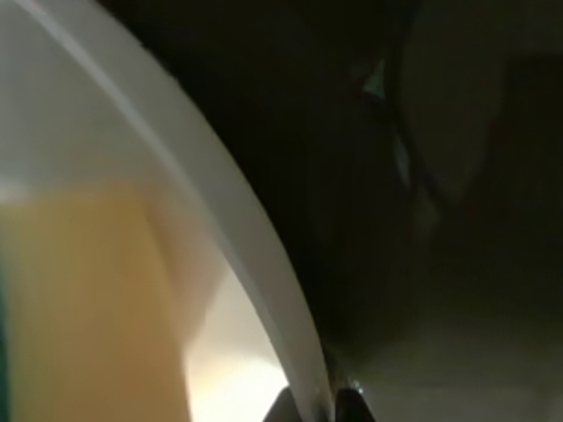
[request] Tell me the distance from the viewpoint to point (x=136, y=49).
[reply] 10.5 centimetres.
[request] What distance is point (x=458, y=293) from the camera at?
[reply] 8.9 centimetres.
[request] Estimate depth: point (x=402, y=198).
[reply] 8.9 centimetres.
